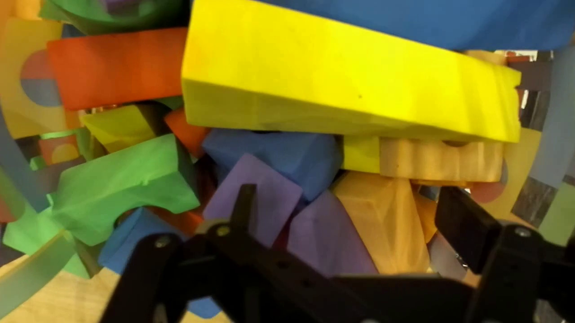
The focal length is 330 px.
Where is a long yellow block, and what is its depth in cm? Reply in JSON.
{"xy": [290, 71], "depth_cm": 13.2}
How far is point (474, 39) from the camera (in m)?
0.15
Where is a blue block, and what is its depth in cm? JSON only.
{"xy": [302, 154], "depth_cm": 17.2}
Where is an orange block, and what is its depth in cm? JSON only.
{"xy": [114, 68], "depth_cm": 18.4}
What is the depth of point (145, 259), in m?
0.10
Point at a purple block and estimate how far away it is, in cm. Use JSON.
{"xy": [278, 192], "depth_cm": 16.8}
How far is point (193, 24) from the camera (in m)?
0.12
